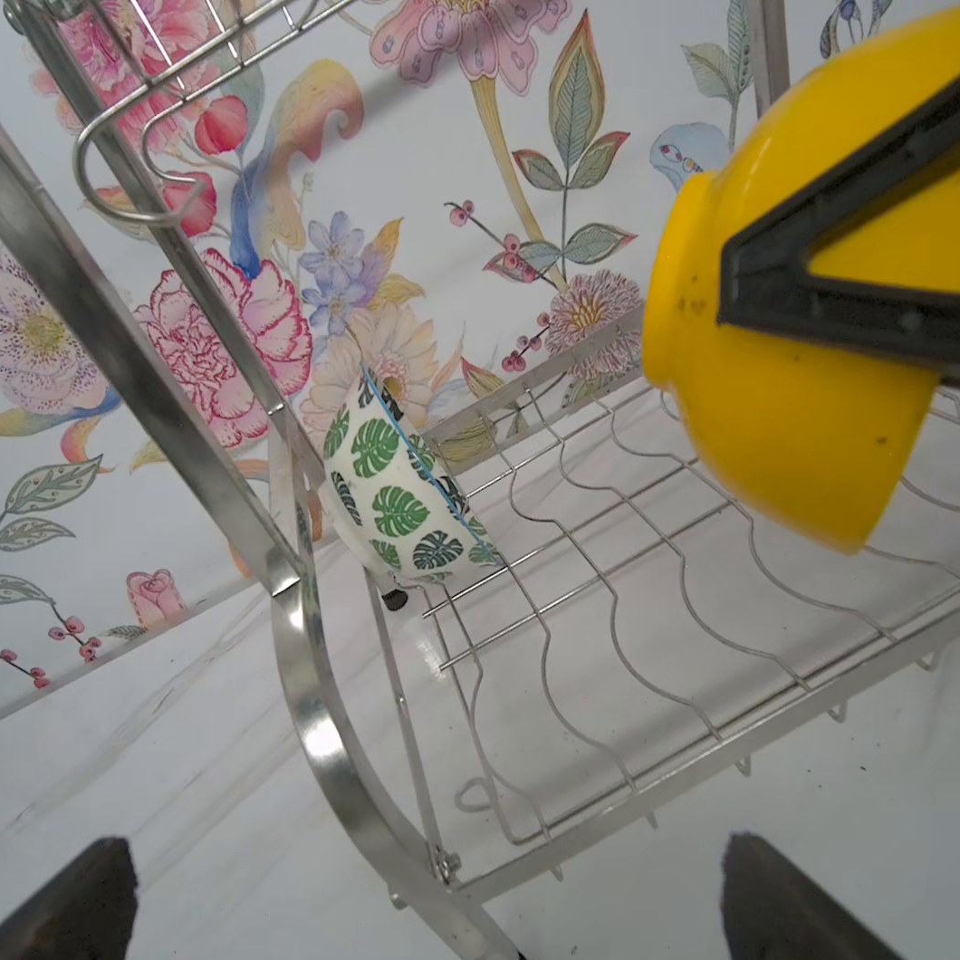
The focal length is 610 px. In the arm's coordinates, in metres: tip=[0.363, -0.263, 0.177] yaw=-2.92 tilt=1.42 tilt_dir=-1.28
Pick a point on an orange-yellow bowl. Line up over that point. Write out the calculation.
Orange-yellow bowl: pixel (783, 414)
Where the gripper would land: below the image
Error right in the image ~ 0.085 m
Error up in the image ~ 0.068 m
Image right, in the arm's axes = (cos(yaw), sin(yaw)) = (cos(-2.92), sin(-2.92)) = (-0.976, -0.220)
Image up, in the arm's axes = (-sin(yaw), cos(yaw)) = (0.220, -0.976)
Move = error right * image right + error up * image up = 0.085 * (-0.976, -0.220) + 0.068 * (0.220, -0.976) = (-0.068, -0.085) m
Target = tip + move = (0.363, -0.263) + (-0.068, -0.085) = (0.295, -0.348) m
Distance to move = sqrt((-0.068)**2 + (-0.085)**2) = 0.109 m
Already lined up (within 0.02 m)? 0.109 >= 0.02, so no
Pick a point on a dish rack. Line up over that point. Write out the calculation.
Dish rack: pixel (602, 581)
Where the gripper would land: below the image
Error right in the image ~ 0.041 m
Error up in the image ~ 0.223 m
Image right, in the arm's axes = (cos(yaw), sin(yaw)) = (cos(-2.92), sin(-2.92)) = (-0.976, -0.220)
Image up, in the arm's axes = (-sin(yaw), cos(yaw)) = (0.220, -0.976)
Move = error right * image right + error up * image up = 0.041 * (-0.976, -0.220) + 0.223 * (0.220, -0.976) = (0.009, -0.227) m
Target = tip + move = (0.363, -0.263) + (0.009, -0.227) = (0.372, -0.490) m
Distance to move = sqrt(0.009**2 + (-0.227)**2) = 0.227 m
Already lined up (within 0.02 m)? 0.227 >= 0.02, so no
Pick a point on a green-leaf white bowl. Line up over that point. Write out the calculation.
Green-leaf white bowl: pixel (394, 491)
Where the gripper would land: below the image
Error right in the image ~ -0.029 m
Error up in the image ~ 0.177 m
Image right, in the arm's axes = (cos(yaw), sin(yaw)) = (cos(-2.92), sin(-2.92)) = (-0.976, -0.220)
Image up, in the arm's axes = (-sin(yaw), cos(yaw)) = (0.220, -0.976)
Move = error right * image right + error up * image up = -0.029 * (-0.976, -0.220) + 0.177 * (0.220, -0.976) = (0.067, -0.166) m
Target = tip + move = (0.363, -0.263) + (0.067, -0.166) = (0.430, -0.429) m
Distance to move = sqrt(0.067**2 + (-0.166)**2) = 0.179 m
Already lined up (within 0.02 m)? 0.179 >= 0.02, so no
